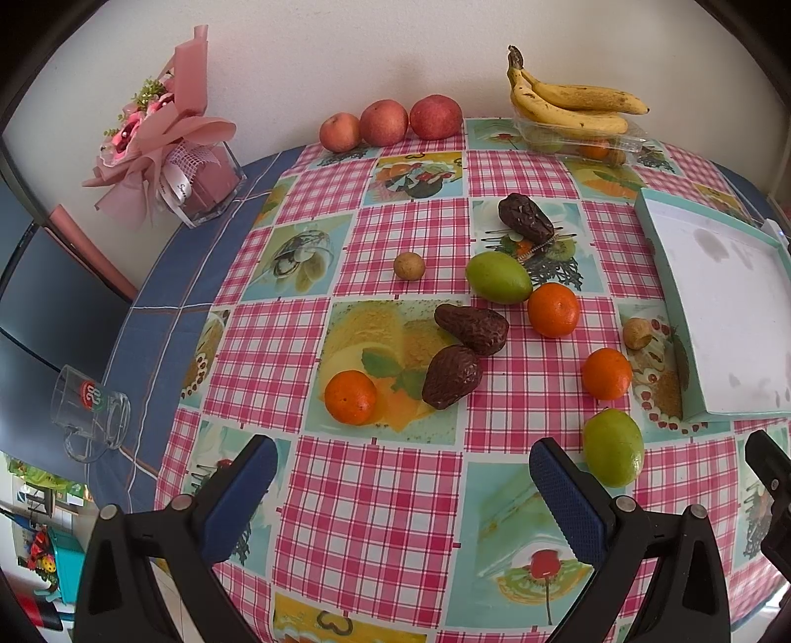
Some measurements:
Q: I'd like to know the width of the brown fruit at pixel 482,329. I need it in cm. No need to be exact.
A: 3cm
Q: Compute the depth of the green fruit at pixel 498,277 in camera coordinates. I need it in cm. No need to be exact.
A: 20cm
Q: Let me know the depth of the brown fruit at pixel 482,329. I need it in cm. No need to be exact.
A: 19cm
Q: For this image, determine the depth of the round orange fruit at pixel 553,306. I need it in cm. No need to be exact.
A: 18cm
